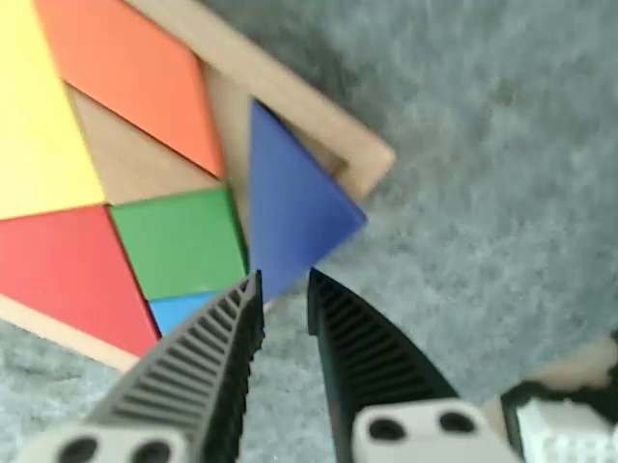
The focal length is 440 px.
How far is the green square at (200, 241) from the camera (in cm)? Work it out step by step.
True size ≈ 3.6 cm
Edge pixels: (127, 255), (240, 234)
Size in the image = √((240 - 127)² + (255 - 234)²) = 115 px
Distance from the camera = focal length × true size / size in the image = 440 × 3.6 / 115 = 13.8 cm
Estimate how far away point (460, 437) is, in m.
0.070
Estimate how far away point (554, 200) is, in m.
0.143
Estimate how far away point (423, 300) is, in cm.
16.2
